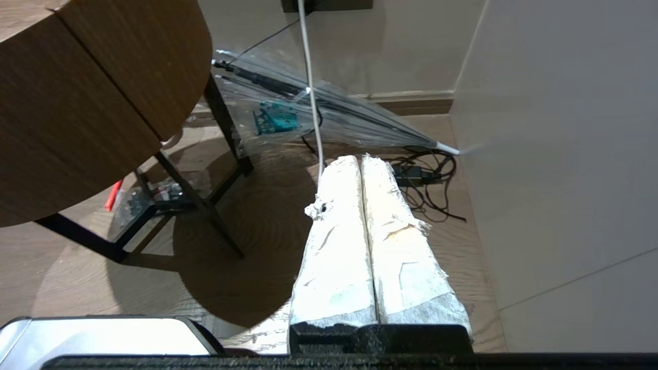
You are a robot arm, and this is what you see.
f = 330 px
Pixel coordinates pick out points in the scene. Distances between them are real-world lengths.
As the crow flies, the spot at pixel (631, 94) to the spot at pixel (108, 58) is 47.8 centimetres.
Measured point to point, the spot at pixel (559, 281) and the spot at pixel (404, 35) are 53.1 centimetres apart.
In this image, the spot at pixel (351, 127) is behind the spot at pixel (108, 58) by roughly 53.5 centimetres.
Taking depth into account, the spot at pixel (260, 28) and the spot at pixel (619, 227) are 66.0 centimetres apart.
